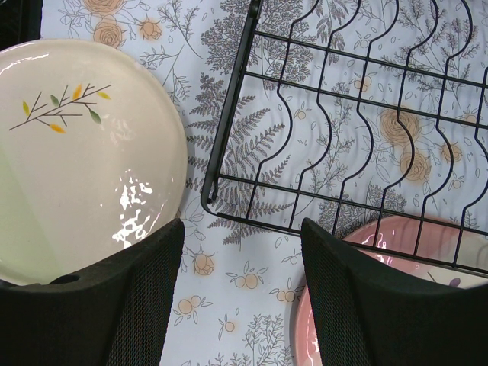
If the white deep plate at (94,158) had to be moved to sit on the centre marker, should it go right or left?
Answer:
right
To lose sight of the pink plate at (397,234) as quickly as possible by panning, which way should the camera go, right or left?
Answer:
left
